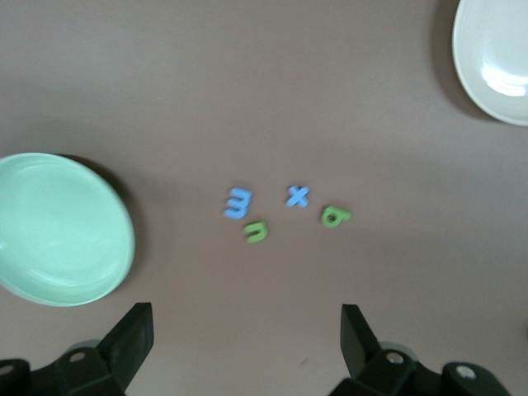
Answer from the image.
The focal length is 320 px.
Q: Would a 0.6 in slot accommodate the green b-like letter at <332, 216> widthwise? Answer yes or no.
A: no
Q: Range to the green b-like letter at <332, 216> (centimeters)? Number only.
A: 40.3
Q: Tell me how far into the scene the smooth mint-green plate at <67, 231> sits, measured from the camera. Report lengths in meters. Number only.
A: 0.405
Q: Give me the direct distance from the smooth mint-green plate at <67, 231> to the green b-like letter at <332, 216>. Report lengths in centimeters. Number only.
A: 33.8
